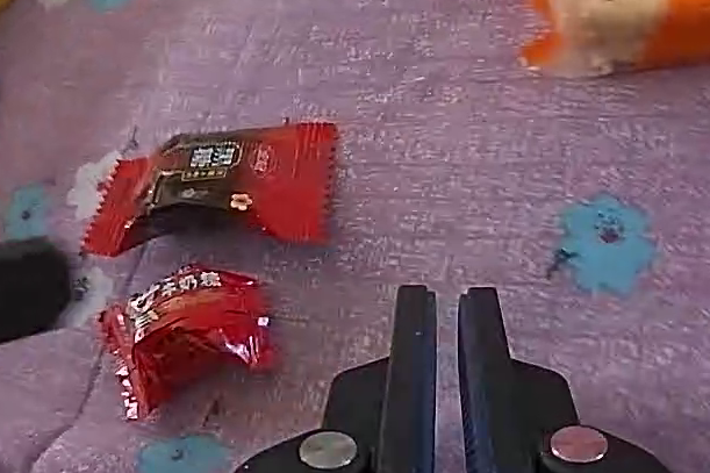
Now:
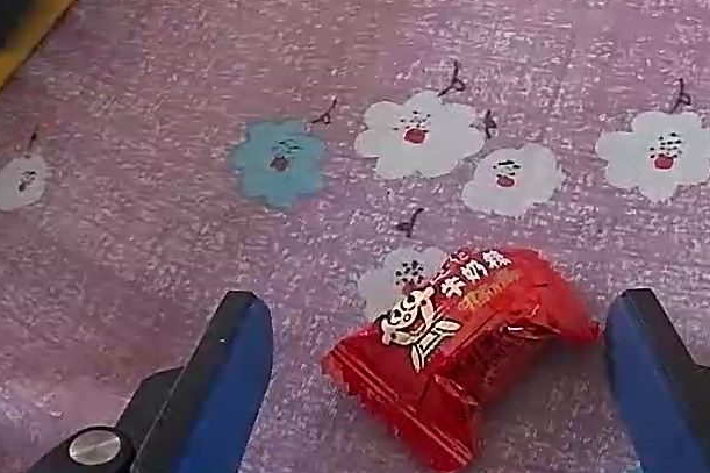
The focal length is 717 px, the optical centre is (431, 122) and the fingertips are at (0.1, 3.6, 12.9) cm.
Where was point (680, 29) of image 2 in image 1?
[300, 73]
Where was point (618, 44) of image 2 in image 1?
[248, 95]
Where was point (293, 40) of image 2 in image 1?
[45, 123]
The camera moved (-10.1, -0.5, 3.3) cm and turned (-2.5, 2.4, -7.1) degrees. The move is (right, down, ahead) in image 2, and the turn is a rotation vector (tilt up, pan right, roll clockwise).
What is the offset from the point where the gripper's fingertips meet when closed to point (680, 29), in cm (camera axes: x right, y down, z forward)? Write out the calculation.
Match in image 1: (300, 73)
Lens distortion: small
Corrected for the turn = (300, 73) rotated by (2.5, -2.4, 7.1) degrees = (277, 23)
Shift in x = 277 - 680 = -403 px
Pixels from centre = 277 - 431 = -154 px
Depth = (focal length · move right - pixels from centre · move ahead) / shift = (717 · (-10.1) - (-154) · 3.3) / (-403) = (-7241.7 - (-508.2)) / (-403) = -6733.5 / (-403) = 16.7 cm
Right of the camera ≈ 6.1 cm
Down from the camera ≈ -2.3 cm
Offset = (right, down, depth) - fingertips = (6.1, -2.3, 16.7) - (0.1, 3.6, 12.9) = (6.0, -5.9, 3.8) cm
Would closing now pinch that exact spot? no
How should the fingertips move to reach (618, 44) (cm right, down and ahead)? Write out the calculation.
Match in image 1: (248, 95)
Lens distortion: small
Corrected for the turn = (248, 95) rotated by (2.5, -2.4, 7.1) degrees = (222, 39)
Shift in x = 222 - 618 = -396 px
Pixels from centre = 222 - 431 = -209 px
Depth = (focal length · move right - pixels from centre · move ahead) / shift = (717 · (-10.1) - (-209) · 3.3) / (-396) = (-7241.7 - (-689.7)) / (-396) = -6552 / (-396) = 16.5 cm
Right of the camera = (x - centre x) · depth / focal length = (618 - 431) · 16.5 / 717 = 4.3 cm
Down from the camera = (y - centre y) · depth / focal length = (44 - 122) · 16.5 / 717 = -1.8 cm
Offset = (right, down, depth) - fingertips = (4.3, -1.8, 16.5) - (0.1, 3.6, 12.9) = (4.2, -5.4, 3.6) cm
Would closing now pinch that exact spot? no
